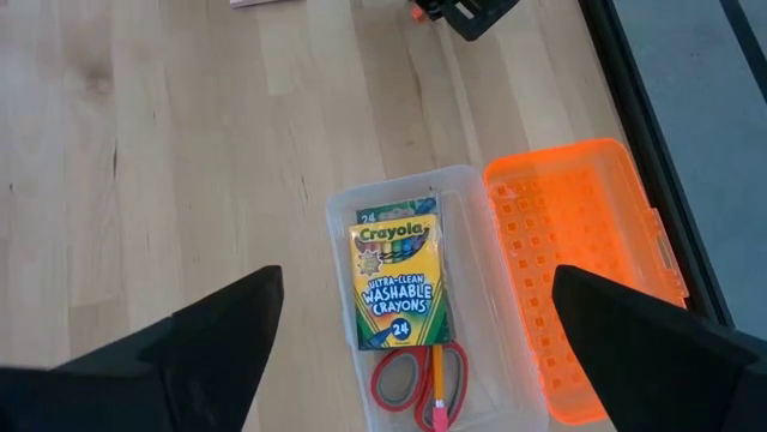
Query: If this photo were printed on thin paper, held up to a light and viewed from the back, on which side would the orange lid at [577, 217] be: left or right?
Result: left
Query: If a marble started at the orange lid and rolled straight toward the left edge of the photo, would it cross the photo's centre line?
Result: yes
